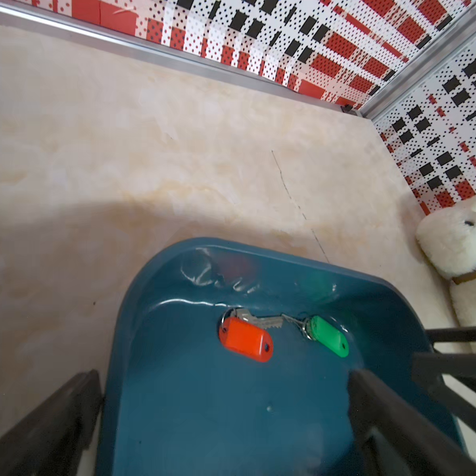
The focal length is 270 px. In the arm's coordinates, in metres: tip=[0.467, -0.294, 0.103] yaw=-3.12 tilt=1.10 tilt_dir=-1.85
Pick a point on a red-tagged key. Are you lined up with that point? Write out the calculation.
Red-tagged key: pixel (245, 339)
Where the gripper would land if lowered straight down: (149, 395)
Gap right in the image ≈ 0.067 m
Gap up in the image ≈ 0.035 m
Image right, in the arm's axes = (cos(yaw), sin(yaw)) = (cos(-3.12), sin(-3.12)) = (-1.000, -0.022)
Image up, in the arm's axes = (-sin(yaw), cos(yaw)) = (0.022, -1.000)
Move = gap right × image right + gap up × image up = 0.067 × (-1.000, -0.022) + 0.035 × (0.022, -1.000) = (-0.066, -0.036) m
Goal = tip + move = (0.467, -0.294) + (-0.066, -0.036) = (0.401, -0.330) m
Length of the move = √((-0.066)² + (-0.036)²) = 0.075 m
Lined up (within 0.02 m)? 0.075 ≥ 0.02, so no
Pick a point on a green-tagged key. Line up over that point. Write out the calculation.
Green-tagged key: pixel (319, 329)
Where the gripper would land if lowered straight down: (149, 395)
Gap right in the image ≈ 0.146 m
Gap up in the image ≈ 0.050 m
Image right, in the arm's axes = (cos(yaw), sin(yaw)) = (cos(-3.12), sin(-3.12)) = (-1.000, -0.022)
Image up, in the arm's axes = (-sin(yaw), cos(yaw)) = (0.022, -1.000)
Move = gap right × image right + gap up × image up = 0.146 × (-1.000, -0.022) + 0.050 × (0.022, -1.000) = (-0.145, -0.053) m
Goal = tip + move = (0.467, -0.294) + (-0.145, -0.053) = (0.322, -0.347) m
Length of the move = √((-0.145)² + (-0.053)²) = 0.154 m
Lined up already (within 0.02 m)? 0.154 ≥ 0.02, so no
